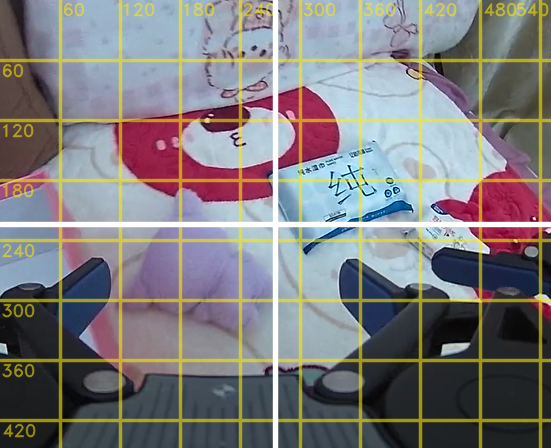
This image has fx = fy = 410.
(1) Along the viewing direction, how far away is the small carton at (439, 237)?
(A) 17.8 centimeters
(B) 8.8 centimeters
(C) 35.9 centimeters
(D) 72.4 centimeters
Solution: C
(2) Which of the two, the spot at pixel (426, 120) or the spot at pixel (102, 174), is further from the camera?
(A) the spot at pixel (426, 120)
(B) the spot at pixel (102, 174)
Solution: A
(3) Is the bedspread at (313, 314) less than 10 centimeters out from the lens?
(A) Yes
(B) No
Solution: B
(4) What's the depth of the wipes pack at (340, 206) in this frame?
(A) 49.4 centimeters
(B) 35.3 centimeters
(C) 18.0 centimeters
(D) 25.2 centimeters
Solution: B
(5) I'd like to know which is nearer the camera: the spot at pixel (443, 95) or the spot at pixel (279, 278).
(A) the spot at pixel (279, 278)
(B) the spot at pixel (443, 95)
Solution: A
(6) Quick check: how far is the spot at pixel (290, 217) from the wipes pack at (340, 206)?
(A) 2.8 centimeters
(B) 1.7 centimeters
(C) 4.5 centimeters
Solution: C
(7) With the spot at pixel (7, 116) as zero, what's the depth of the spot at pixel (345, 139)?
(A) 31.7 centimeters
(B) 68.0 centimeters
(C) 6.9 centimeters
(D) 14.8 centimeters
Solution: D
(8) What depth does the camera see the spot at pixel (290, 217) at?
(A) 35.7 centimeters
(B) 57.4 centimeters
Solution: A
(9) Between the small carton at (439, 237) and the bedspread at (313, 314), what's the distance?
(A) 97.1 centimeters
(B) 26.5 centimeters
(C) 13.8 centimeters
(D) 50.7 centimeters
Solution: C
